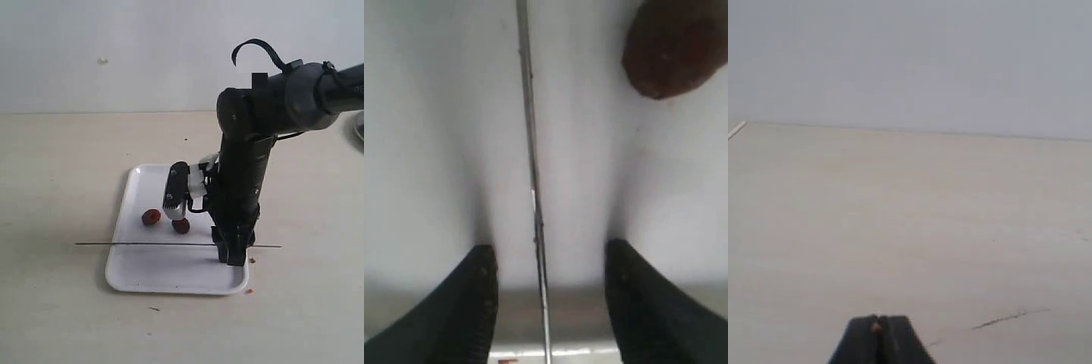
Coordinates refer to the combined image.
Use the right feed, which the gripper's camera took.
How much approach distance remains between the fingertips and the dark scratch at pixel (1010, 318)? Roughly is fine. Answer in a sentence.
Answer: To be level with the dark scratch at pixel (1010, 318), the gripper must still advance 9 inches.
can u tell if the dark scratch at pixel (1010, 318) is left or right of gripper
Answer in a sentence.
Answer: Aligning the TCP with the dark scratch at pixel (1010, 318) requires a shift to the right.
